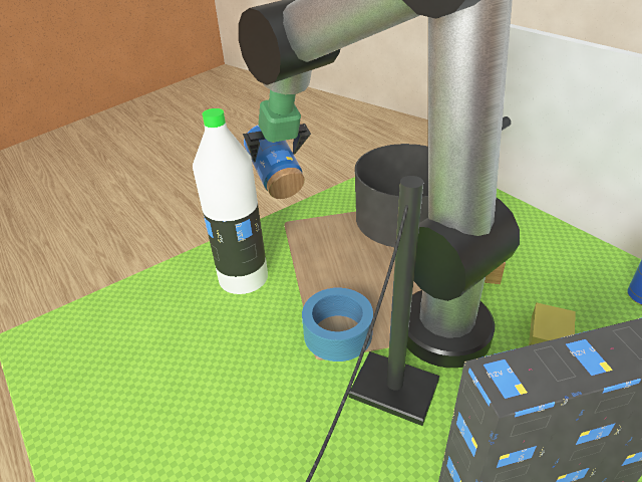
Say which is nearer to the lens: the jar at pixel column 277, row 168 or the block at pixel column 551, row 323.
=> the block
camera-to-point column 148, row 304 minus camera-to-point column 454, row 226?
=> around 24.4 cm
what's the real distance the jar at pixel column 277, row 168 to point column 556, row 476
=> around 62.9 cm
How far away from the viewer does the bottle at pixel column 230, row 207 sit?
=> around 74.3 cm
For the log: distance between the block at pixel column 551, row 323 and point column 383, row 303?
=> around 25.2 cm
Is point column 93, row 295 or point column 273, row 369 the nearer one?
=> point column 273, row 369
